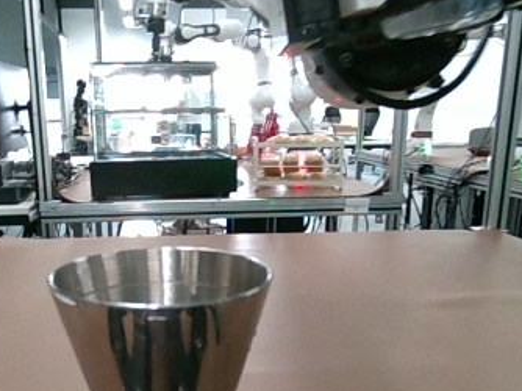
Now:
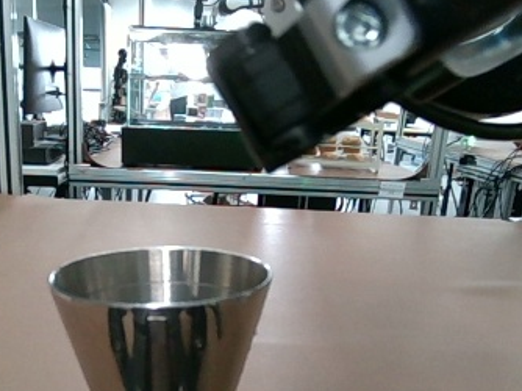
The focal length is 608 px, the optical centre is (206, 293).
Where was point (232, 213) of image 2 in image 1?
[205, 241]
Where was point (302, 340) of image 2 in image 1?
[287, 366]
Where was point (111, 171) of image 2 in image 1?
[82, 205]
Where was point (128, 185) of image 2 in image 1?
[99, 218]
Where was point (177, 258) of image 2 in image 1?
moved
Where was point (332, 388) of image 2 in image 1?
out of view
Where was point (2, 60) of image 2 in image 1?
out of view
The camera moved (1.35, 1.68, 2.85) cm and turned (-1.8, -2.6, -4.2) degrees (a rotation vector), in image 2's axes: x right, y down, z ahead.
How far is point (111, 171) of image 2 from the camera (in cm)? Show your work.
Same point in image 1: (82, 205)
Lens distortion: small
Without the rotation = (82, 205) rotated by (1.8, 2.6, 4.2) degrees = (117, 178)
Shift in y = 178 − 171 = 7 px, too small to triangulate
Depth by eye ≈ 187.6 cm
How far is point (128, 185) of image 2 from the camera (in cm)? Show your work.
Same point in image 1: (99, 218)
Lens distortion: small
Without the rotation = (99, 218) rotated by (1.8, 2.6, 4.2) degrees = (133, 192)
Shift in y = 192 − 185 = 7 px, too small to triangulate
Depth by eye ≈ 188.1 cm
